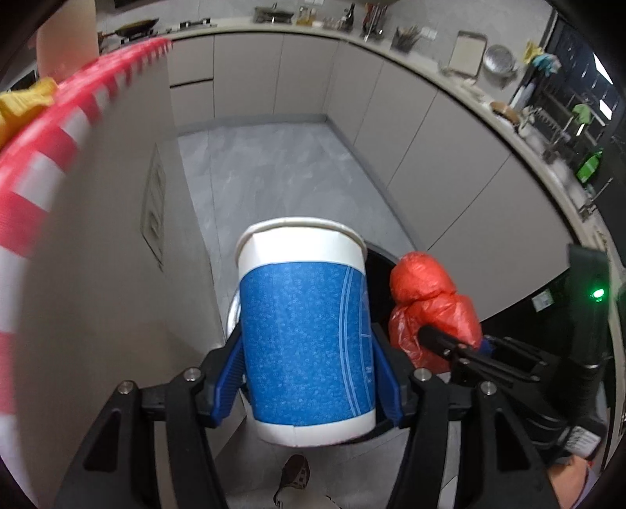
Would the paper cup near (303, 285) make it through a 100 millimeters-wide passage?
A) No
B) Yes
B) Yes
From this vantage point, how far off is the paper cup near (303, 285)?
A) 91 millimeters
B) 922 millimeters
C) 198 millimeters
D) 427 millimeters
A) 91 millimeters
